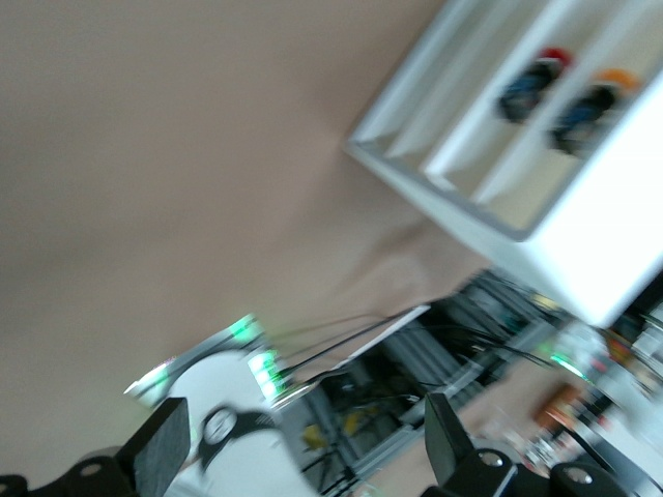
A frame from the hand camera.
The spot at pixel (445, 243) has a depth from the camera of 78.9 cm.
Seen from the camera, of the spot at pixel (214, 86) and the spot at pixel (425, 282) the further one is the spot at pixel (425, 282).
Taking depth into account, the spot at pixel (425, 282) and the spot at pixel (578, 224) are 47.7 cm apart.
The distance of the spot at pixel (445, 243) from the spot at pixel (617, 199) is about 42.3 cm.
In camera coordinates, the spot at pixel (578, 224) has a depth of 35.5 cm.
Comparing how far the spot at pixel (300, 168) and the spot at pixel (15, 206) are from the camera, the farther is the spot at pixel (300, 168).
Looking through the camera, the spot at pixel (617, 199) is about 37.0 cm away.
